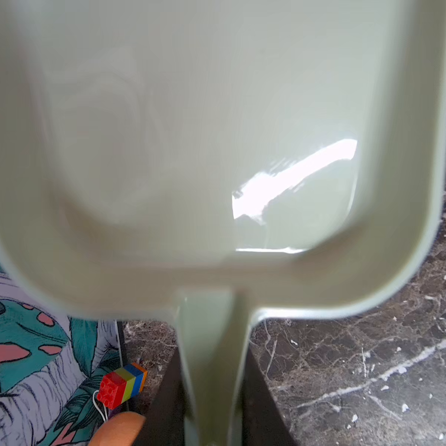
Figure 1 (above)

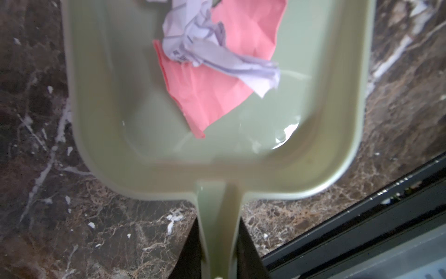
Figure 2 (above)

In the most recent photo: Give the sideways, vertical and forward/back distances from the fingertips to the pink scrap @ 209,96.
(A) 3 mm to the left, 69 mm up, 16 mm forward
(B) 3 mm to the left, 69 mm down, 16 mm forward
(A) 3 mm to the left, 69 mm up, 16 mm forward

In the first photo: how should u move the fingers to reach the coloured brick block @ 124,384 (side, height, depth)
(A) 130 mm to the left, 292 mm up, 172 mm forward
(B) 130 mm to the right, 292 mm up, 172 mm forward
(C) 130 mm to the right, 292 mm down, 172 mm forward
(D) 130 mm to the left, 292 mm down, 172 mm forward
(D) 130 mm to the left, 292 mm down, 172 mm forward

